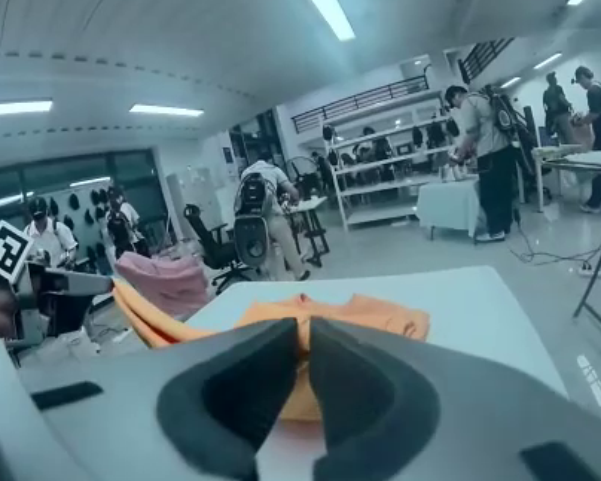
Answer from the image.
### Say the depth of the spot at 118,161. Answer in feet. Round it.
12 ft

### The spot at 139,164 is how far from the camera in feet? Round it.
13 ft

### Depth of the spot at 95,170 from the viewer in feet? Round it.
10 ft

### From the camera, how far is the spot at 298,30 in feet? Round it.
7 ft

